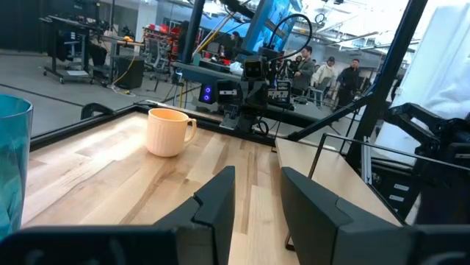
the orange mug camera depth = 41.7 cm.
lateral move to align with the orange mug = Left by 13.3 cm.
